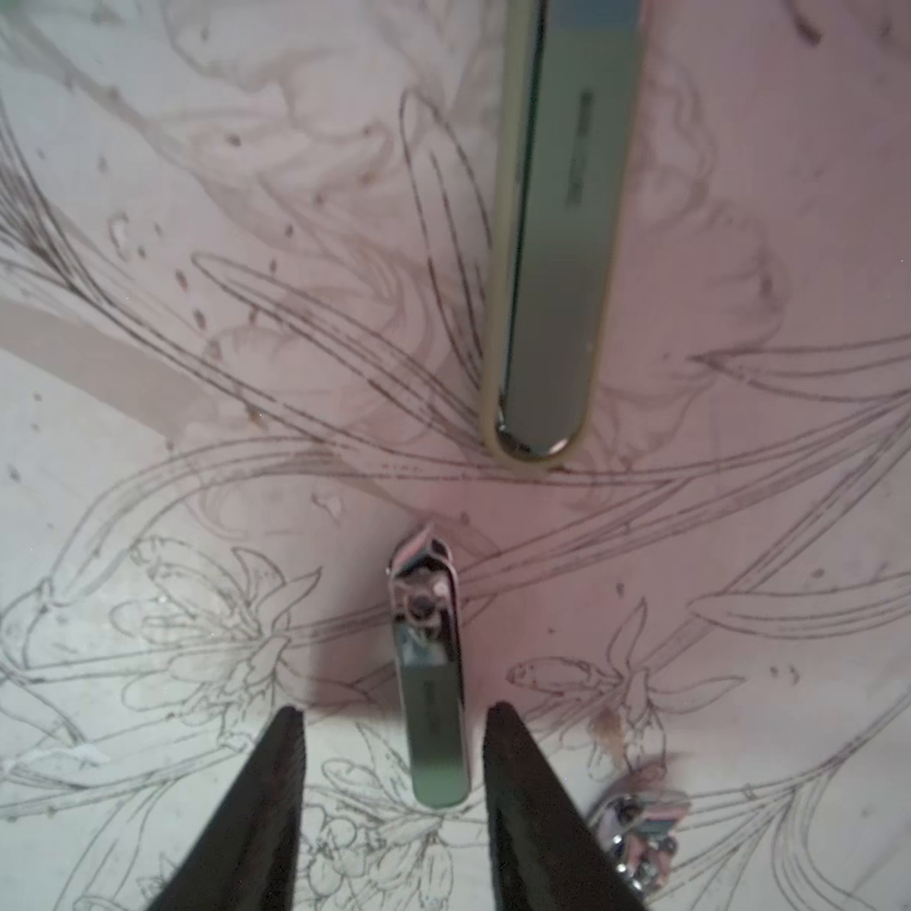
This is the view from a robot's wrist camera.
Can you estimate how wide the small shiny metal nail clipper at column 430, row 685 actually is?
0.5 inches
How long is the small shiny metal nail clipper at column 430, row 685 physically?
2.0 inches
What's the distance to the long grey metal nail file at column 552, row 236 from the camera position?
3.0 inches
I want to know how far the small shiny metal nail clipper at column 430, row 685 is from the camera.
3.6 inches
